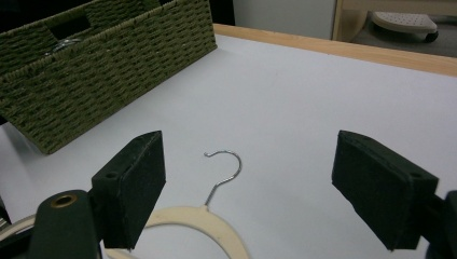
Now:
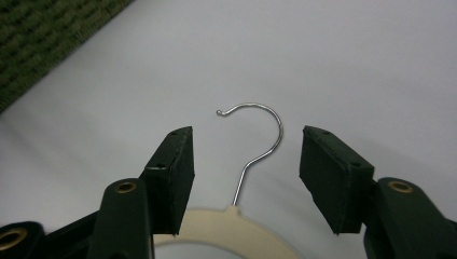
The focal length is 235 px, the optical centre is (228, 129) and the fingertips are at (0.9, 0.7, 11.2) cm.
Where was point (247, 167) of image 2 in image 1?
[216, 185]
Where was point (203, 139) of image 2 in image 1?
[193, 168]
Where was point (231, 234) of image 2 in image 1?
[200, 220]
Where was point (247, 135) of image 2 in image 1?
[220, 168]
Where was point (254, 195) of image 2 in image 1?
[218, 201]
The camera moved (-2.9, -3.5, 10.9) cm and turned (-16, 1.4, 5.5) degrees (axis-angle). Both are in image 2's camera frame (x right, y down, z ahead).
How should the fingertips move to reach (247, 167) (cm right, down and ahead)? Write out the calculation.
Match in image 1: (216, 185)
Lens distortion: small
Without the rotation = (216, 185) rotated by (16, -1.4, -5.5) degrees = (213, 120)
Parallax in y = 120 - 167 = -47 px
Pixels from centre = 120 - 129 = -9 px
Depth = (focal length * move down - pixels from centre * move ahead) / parallax = (235 * (-3.5) - (-9) * 10.9) / (-47) = (-822.5 - (-98.1)) / (-47) = -724.4 / (-47) = 15.4 cm
Right of the camera = (x - centre x) * depth / focal length = (247 - 228) * 15.4 / 235 = 1.2 cm
Down from the camera = (y - centre y) * depth / focal length = (167 - 129) * 15.4 / 235 = 2.5 cm
Offset = (right, down, depth) - fingertips = (1.2, 2.5, 15.4) - (0.9, 0.7, 11.2) = (0.3, 1.8, 4.2) cm
Between the fingers? no
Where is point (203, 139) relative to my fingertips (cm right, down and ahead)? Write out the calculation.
Match in image 1: (193, 168)
Lens distortion: small
Without the rotation = (193, 168) rotated by (16, -1.4, -5.5) degrees = (188, 105)
Parallax in y = 105 - 139 = -34 px
Pixels from centre = 105 - 129 = -24 px
Depth = (focal length * move down - pixels from centre * move ahead) / parallax = (235 * (-3.5) - (-24) * 10.9) / (-34) = (-822.5 - (-261.6)) / (-34) = -560.9 / (-34) = 16.5 cm
Right of the camera = (x - centre x) * depth / focal length = (203 - 228) * 16.5 / 235 = -1.8 cm
Down from the camera = (y - centre y) * depth / focal length = (139 - 129) * 16.5 / 235 = 0.7 cm
Offset = (right, down, depth) - fingertips = (-1.8, 0.7, 16.5) - (0.9, 0.7, 11.2) = (-2.7, 0.0, 5.3) cm
Between the fingers? no
